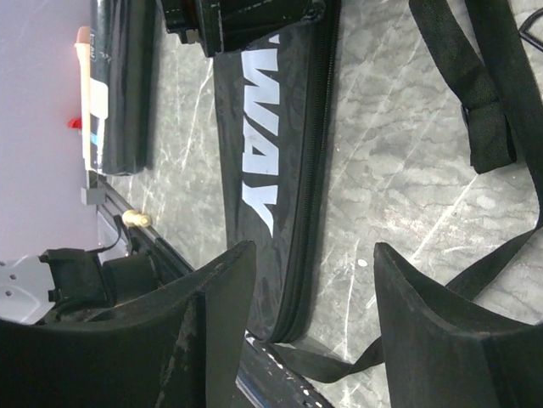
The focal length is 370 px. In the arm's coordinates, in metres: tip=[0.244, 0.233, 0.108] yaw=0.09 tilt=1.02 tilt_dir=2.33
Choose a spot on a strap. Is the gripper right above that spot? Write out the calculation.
Strap: pixel (499, 95)
Spot straight below the gripper: (436, 218)
Gap right in the image ≈ 0.034 m
Gap up in the image ≈ 0.066 m
Image right, in the arm's axes = (cos(yaw), sin(yaw)) = (cos(0.09), sin(0.09)) = (0.996, 0.090)
Image up, in the arm's axes = (-sin(yaw), cos(yaw)) = (-0.090, 0.996)
Move = gap right × image right + gap up × image up = 0.034 × (0.996, 0.090) + 0.066 × (-0.090, 0.996) = (0.028, 0.069) m
Goal = tip + move = (0.244, 0.233) + (0.028, 0.069) = (0.272, 0.302) m
Distance to move = √(0.028² + 0.069²) = 0.074 m
Lined up (within 0.02 m)? 0.074 ≥ 0.02, so no
